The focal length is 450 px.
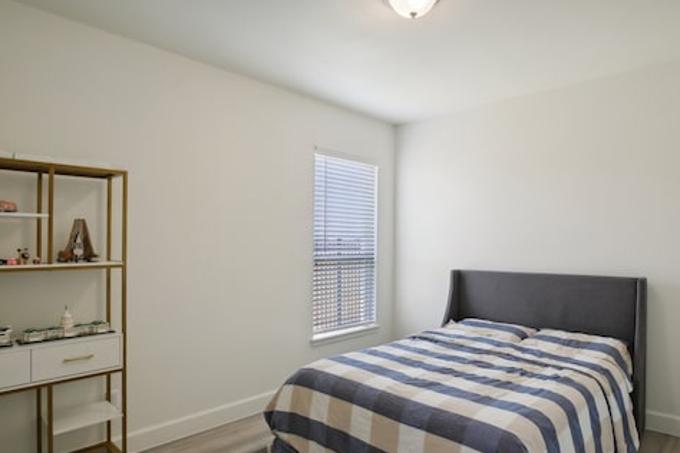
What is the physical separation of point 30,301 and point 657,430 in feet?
13.3

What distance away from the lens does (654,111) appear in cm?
309

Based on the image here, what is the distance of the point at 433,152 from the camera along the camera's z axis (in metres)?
4.45

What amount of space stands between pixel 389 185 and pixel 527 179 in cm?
143

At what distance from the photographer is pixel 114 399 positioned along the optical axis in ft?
9.11

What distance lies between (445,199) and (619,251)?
1.58 metres

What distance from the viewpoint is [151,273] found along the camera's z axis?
2951mm

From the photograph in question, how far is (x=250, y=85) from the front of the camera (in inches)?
138

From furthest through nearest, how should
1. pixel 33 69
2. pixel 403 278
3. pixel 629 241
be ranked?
pixel 403 278 → pixel 629 241 → pixel 33 69

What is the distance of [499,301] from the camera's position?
3.73m

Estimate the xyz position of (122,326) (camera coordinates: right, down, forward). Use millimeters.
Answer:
(-1199, 556, 2532)

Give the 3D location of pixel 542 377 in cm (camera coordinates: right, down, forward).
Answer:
(109, 81, 231)

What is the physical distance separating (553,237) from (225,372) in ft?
9.14

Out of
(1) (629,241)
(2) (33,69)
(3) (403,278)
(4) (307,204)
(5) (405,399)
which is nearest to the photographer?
(5) (405,399)

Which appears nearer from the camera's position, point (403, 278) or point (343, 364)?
point (343, 364)

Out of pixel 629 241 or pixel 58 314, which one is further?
pixel 629 241

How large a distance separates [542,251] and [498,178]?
2.50 feet

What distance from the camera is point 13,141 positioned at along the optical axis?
8.16 ft

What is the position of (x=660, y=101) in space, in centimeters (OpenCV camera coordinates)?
(227, -88, 307)

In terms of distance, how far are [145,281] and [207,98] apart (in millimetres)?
1342

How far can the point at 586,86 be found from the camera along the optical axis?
344 centimetres

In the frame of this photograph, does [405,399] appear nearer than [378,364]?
Yes

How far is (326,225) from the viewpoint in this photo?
4.07 metres
